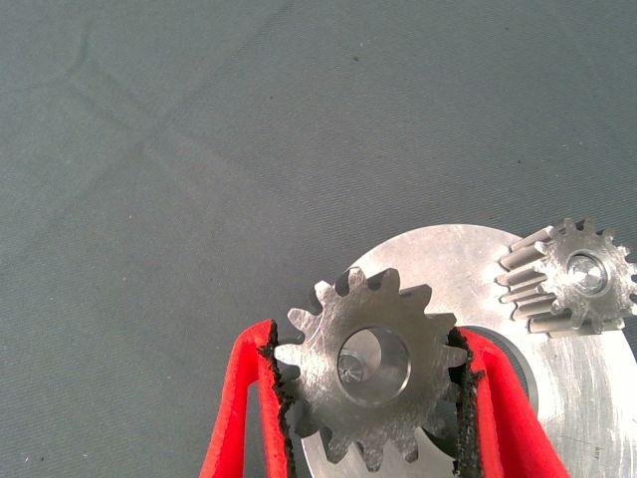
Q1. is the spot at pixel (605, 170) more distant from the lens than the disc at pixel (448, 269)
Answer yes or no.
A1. Yes.

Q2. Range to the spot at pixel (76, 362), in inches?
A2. 5.8

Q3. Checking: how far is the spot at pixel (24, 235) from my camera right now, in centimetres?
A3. 16.0

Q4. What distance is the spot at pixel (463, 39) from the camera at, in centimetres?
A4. 20.5

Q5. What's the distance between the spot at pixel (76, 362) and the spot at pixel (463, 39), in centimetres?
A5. 23.7

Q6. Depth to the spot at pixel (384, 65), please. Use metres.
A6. 0.196

